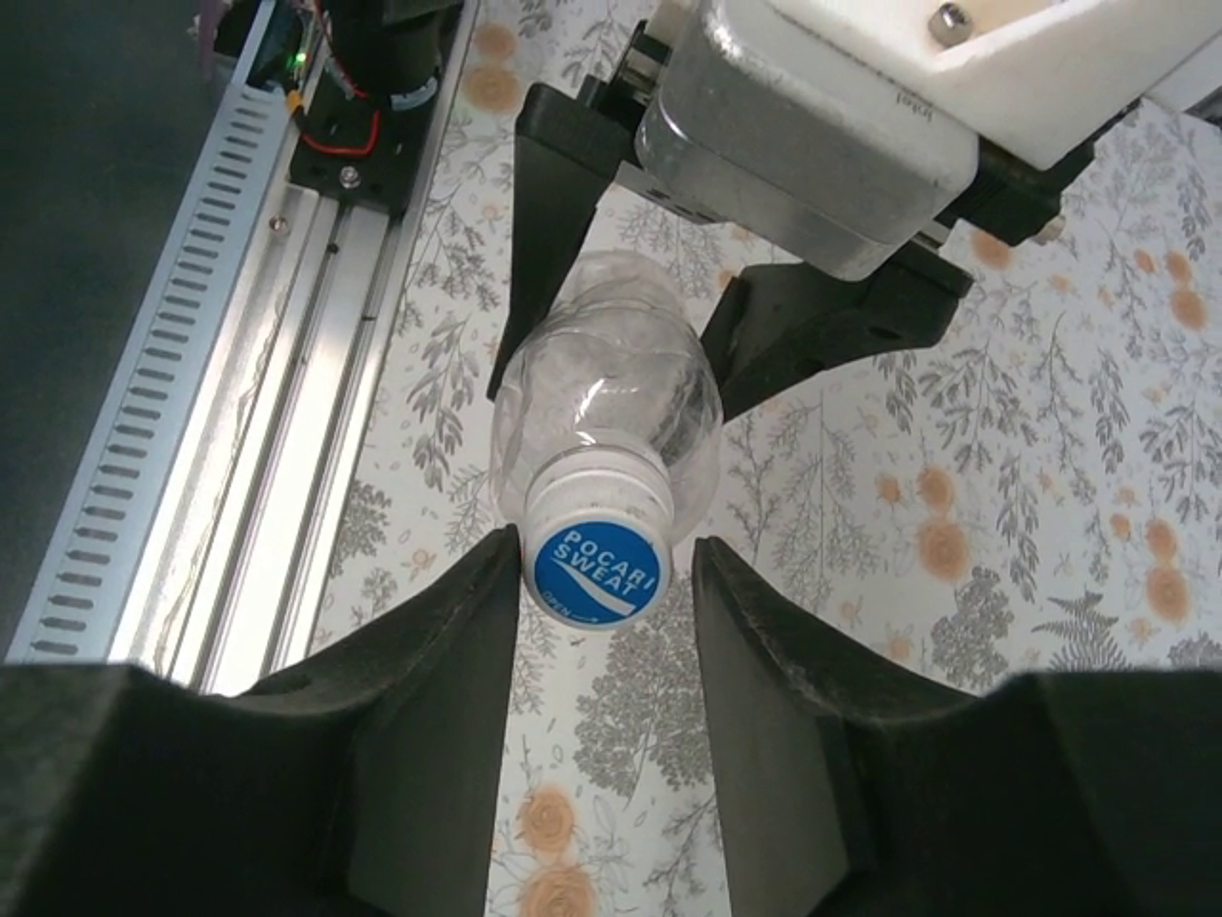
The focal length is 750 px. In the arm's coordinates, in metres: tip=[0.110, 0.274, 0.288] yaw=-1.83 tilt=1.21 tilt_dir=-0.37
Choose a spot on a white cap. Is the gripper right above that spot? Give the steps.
White cap: at (596, 558)
Spot straight below the gripper: (605, 552)
Error right in the image ≈ -0.003 m
Error up in the image ≈ -0.003 m
Image right, in the arm's axes = (cos(yaw), sin(yaw)) = (cos(-1.83), sin(-1.83)) = (-0.256, -0.967)
Image up, in the arm's axes = (-sin(yaw), cos(yaw)) = (0.967, -0.256)
Move = error right × image right + error up × image up = -0.003 × (-0.256, -0.967) + (-0.003) × (0.967, -0.256) = (-0.002, 0.004) m
New position = tip + move = (0.110, 0.274) + (-0.002, 0.004) = (0.108, 0.278) m
Distance to move = √((-0.002)² + 0.004²) = 0.004 m
Lined up (within 0.02 m)? 0.004 < 0.02, so yes
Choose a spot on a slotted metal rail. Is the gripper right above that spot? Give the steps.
Slotted metal rail: at (212, 383)
Spot straight below the gripper: (605, 552)
Error right in the image ≈ -0.142 m
Error up in the image ≈ 0.135 m
Image right, in the arm's axes = (cos(yaw), sin(yaw)) = (cos(-1.83), sin(-1.83)) = (-0.256, -0.967)
Image up, in the arm's axes = (-sin(yaw), cos(yaw)) = (0.967, -0.256)
Move = error right × image right + error up × image up = -0.142 × (-0.256, -0.967) + 0.135 × (0.967, -0.256) = (0.167, 0.103) m
New position = tip + move = (0.110, 0.274) + (0.167, 0.103) = (0.277, 0.377) m
Distance to move = √(0.167² + 0.103²) = 0.196 m
Lined up (within 0.02 m)? 0.196 ≥ 0.02, so no
